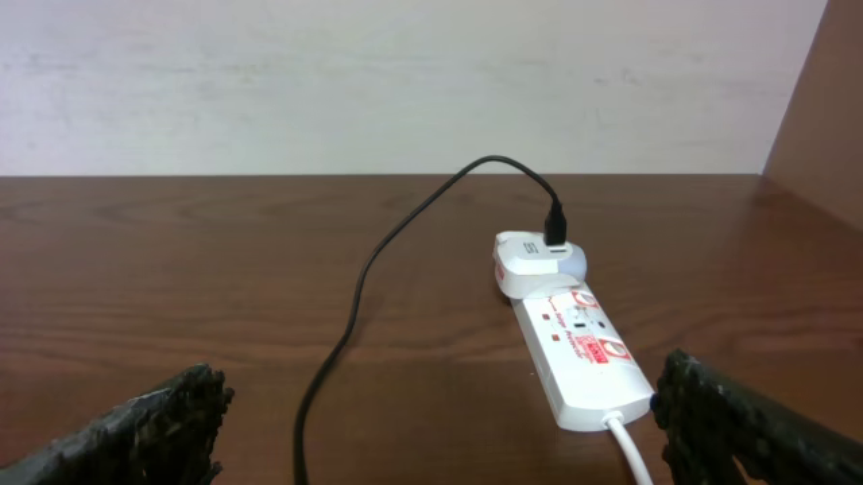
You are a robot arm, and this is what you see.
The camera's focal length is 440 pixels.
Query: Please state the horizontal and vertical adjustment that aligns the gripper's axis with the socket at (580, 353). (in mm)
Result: Right by 102 millimeters, down by 120 millimeters.
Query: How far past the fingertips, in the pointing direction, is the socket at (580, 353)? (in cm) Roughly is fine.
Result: ~16 centimeters.
